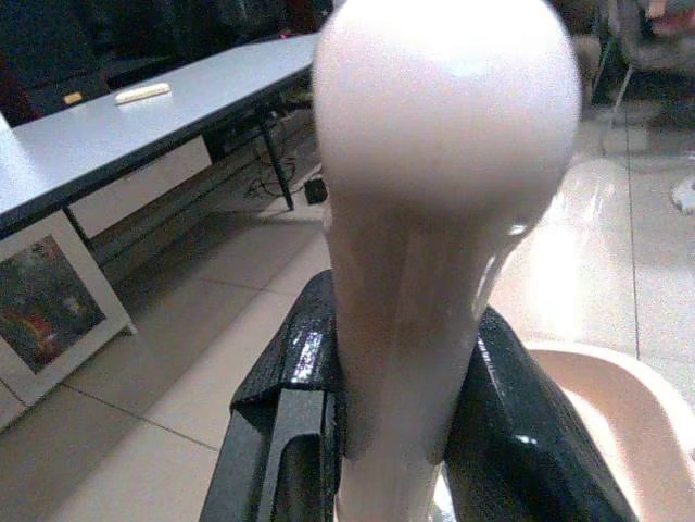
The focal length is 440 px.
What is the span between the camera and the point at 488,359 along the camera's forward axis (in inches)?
2.66

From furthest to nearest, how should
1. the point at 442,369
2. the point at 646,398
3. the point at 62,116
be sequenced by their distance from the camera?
the point at 62,116
the point at 646,398
the point at 442,369

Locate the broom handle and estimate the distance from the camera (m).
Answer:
[434,163], 0.058 m

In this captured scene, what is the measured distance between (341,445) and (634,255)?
1363mm

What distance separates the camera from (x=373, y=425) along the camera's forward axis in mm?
69

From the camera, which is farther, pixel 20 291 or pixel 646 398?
pixel 20 291

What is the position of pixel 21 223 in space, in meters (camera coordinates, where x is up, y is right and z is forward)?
(0.046, -0.400, 0.536)

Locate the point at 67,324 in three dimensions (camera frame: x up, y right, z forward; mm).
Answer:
(-171, -764, 1194)

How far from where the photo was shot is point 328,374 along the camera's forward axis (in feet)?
0.198

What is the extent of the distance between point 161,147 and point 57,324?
0.784 metres

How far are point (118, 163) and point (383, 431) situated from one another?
65.3 centimetres

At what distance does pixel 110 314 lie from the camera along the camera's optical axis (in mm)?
1287

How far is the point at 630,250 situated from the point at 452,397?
137.2cm

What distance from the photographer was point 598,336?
1003 millimetres

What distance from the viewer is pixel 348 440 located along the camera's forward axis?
7.2 centimetres

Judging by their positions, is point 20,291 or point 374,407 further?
point 20,291

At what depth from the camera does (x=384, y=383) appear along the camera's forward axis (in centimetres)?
6.3

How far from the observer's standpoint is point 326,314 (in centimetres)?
7.2
